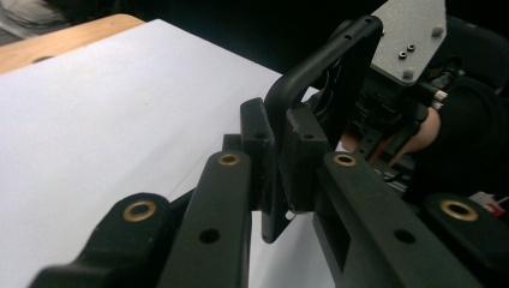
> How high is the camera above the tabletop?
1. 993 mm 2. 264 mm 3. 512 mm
2
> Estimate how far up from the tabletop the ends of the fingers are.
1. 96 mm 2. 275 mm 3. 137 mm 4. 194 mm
4
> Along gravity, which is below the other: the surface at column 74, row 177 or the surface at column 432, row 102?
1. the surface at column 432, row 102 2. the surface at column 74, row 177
2
